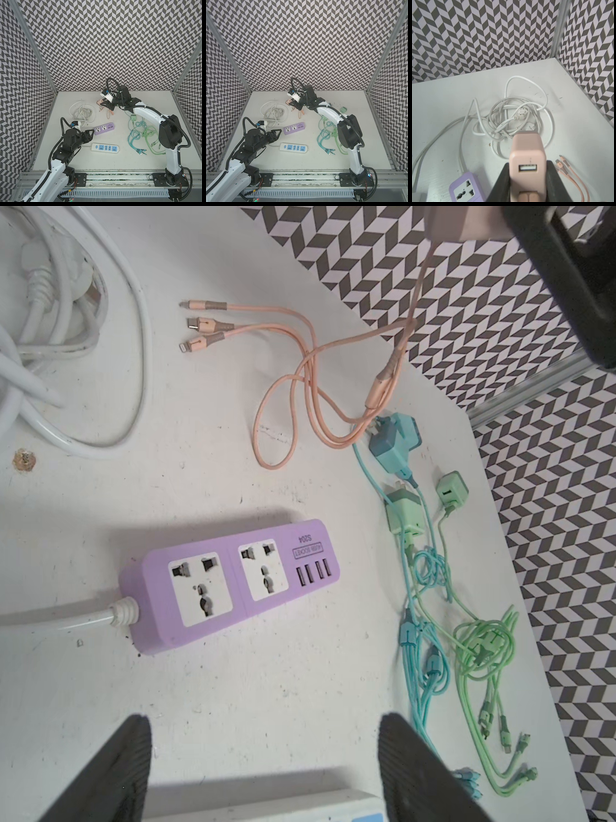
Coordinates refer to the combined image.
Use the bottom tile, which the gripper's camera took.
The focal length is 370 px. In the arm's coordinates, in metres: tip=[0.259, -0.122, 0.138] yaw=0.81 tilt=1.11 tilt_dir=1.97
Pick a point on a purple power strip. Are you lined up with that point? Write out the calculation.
Purple power strip: pixel (232, 586)
Going straight down, the gripper lands at: (92, 740)
Offset right in the image ≈ 0.056 m
Offset up in the image ≈ 0.074 m
Image right, in the arm's axes = (cos(yaw), sin(yaw)) = (cos(0.81), sin(0.81)) = (0.689, 0.724)
Image up, in the arm's axes = (-sin(yaw), cos(yaw)) = (-0.724, 0.689)
Move = offset right · image right + offset up · image up = 0.056 · (0.689, 0.724) + 0.074 · (-0.724, 0.689) = (-0.015, 0.092) m
Goal = tip + move = (0.259, -0.122) + (-0.015, 0.092) = (0.244, -0.030) m
Length of the move = √((-0.015)² + 0.092²) = 0.093 m
Lined up (within 0.02 m)? 0.093 ≥ 0.02, so no
